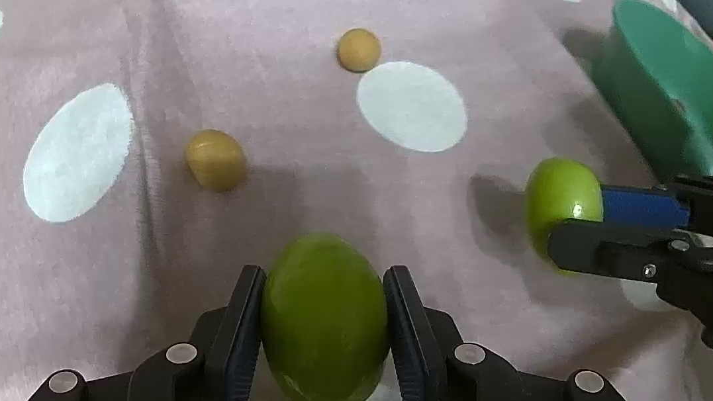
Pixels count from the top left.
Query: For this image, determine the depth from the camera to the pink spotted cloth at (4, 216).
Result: 5.8 inches.
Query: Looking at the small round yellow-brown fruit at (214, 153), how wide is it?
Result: 1.0 inches.
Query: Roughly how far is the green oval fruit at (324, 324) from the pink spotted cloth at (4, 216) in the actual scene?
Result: 6.4 inches.
